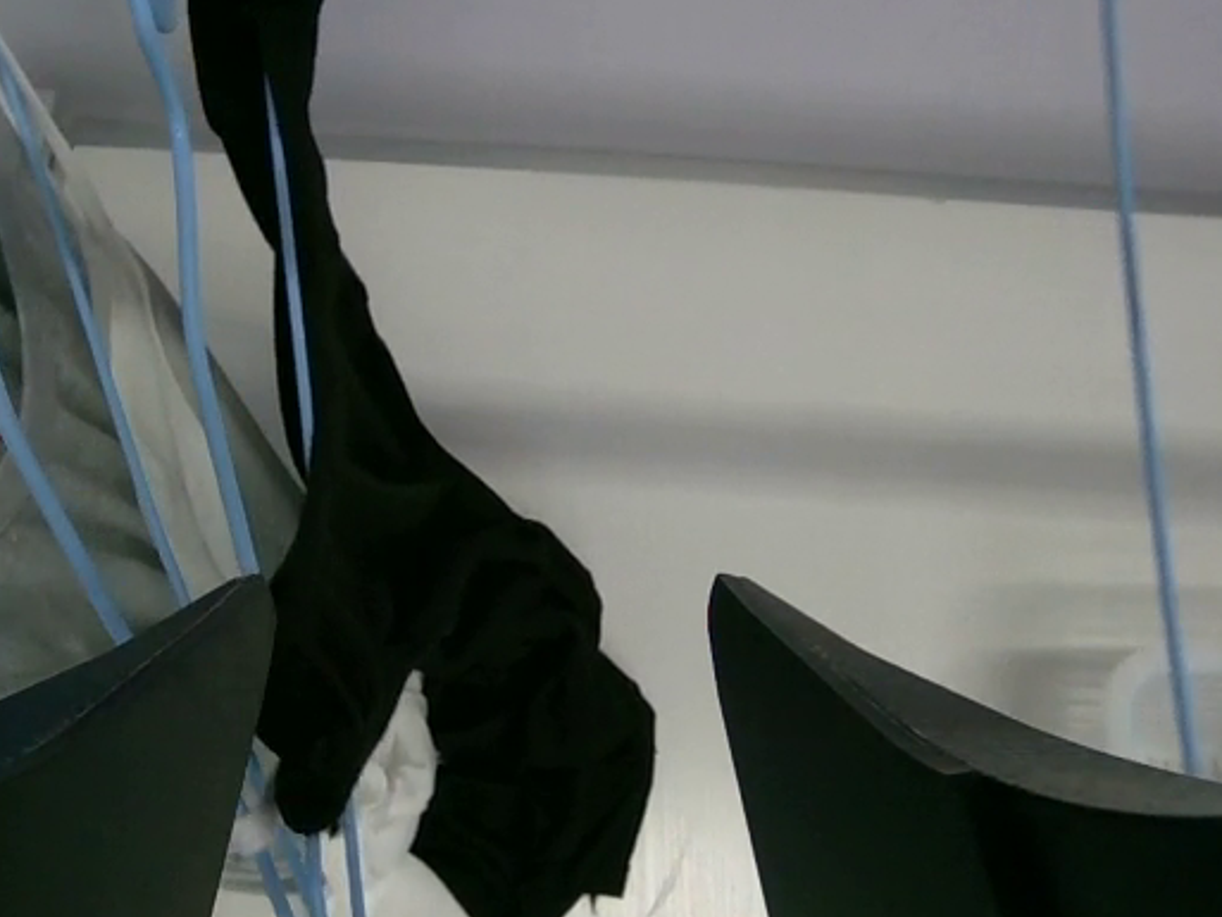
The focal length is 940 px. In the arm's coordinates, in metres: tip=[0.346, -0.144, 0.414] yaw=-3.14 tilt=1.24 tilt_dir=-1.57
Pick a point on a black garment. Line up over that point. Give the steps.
Black garment: pixel (410, 572)
Spot straight below the gripper: (493, 759)
Gap right in the image ≈ -0.036 m
Gap up in the image ≈ 0.071 m
Image right, in the arm's axes = (cos(yaw), sin(yaw)) = (cos(-3.14), sin(-3.14)) = (-1.000, -0.002)
Image up, in the arm's axes = (-sin(yaw), cos(yaw)) = (0.002, -1.000)
Move = gap right · image right + gap up · image up = -0.036 · (-1.000, -0.002) + 0.071 · (0.002, -1.000) = (0.036, -0.071) m
Target = tip + move = (0.346, -0.144) + (0.036, -0.071) = (0.382, -0.215) m
Distance to move = √(0.036² + (-0.071)²) = 0.080 m
Lined up before the move (within 0.02 m)? 0.080 ≥ 0.02, so no
